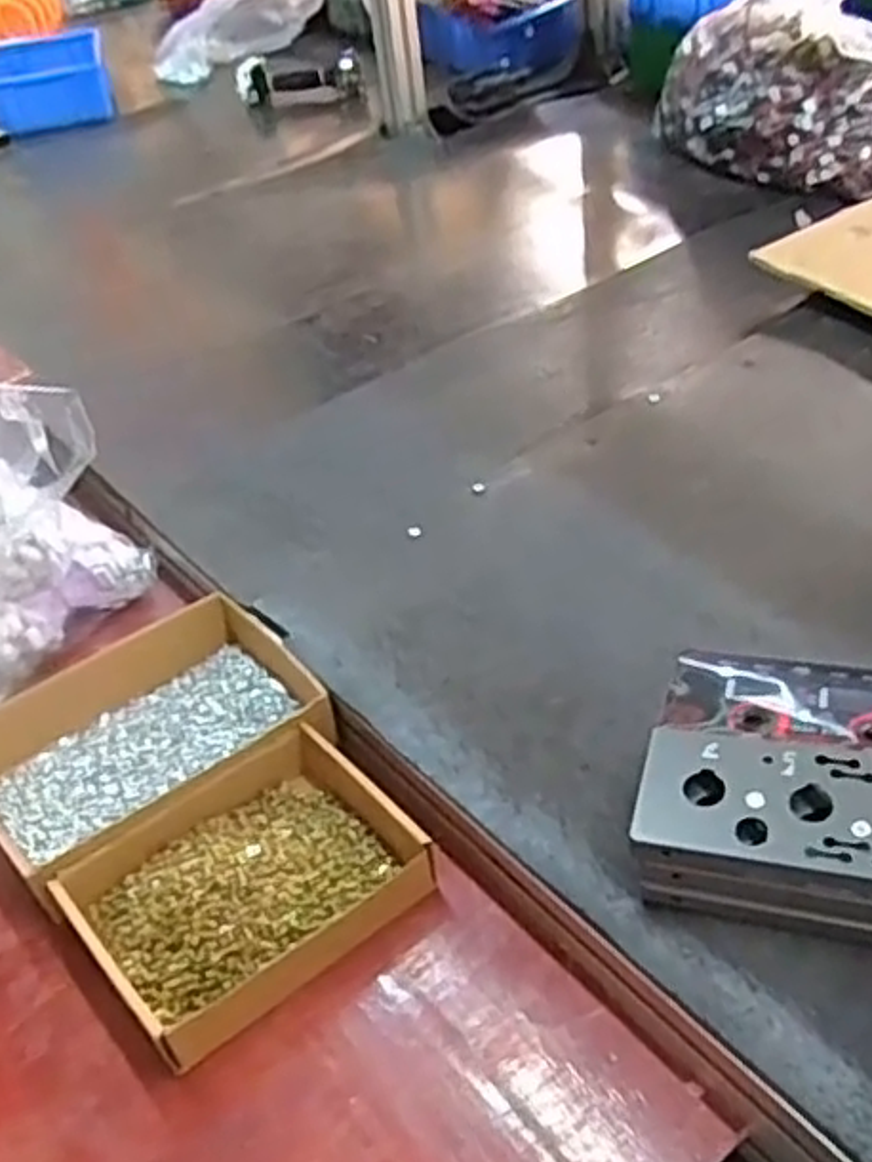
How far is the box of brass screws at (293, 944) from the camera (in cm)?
61.8
